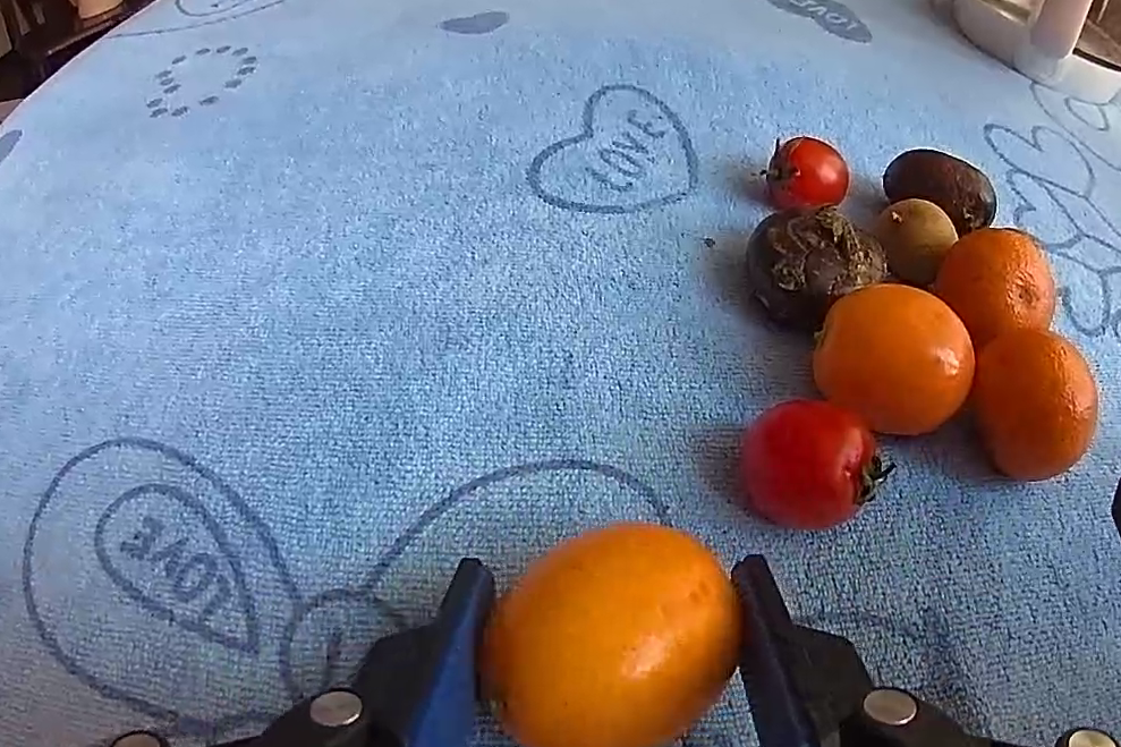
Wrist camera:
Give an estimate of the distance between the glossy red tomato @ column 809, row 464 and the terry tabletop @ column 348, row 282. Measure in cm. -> 13 centimetres.
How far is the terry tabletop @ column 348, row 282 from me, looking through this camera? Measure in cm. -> 18 centimetres.
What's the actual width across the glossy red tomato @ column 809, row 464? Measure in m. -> 0.03 metres.
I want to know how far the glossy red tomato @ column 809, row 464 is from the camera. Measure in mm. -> 137 millimetres.
